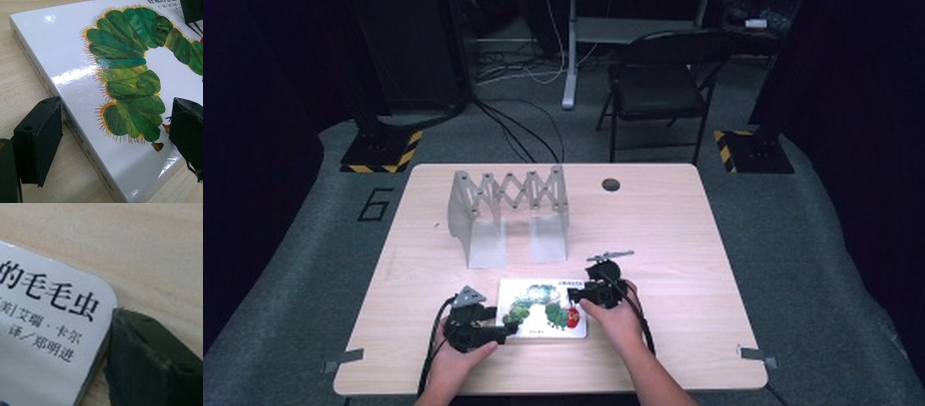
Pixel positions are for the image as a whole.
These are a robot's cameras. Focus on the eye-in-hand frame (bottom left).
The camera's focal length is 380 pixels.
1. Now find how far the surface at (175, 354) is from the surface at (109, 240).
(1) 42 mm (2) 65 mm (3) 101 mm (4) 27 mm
2
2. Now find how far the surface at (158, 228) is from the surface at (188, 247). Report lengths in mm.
11 mm.
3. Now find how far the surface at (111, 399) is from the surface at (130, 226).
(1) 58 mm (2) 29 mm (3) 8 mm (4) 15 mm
1
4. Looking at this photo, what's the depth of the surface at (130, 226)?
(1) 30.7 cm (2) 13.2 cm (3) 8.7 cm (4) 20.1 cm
2
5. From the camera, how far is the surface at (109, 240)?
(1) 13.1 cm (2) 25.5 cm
1
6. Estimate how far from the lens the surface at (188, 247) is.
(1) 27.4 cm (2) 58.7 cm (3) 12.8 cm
3
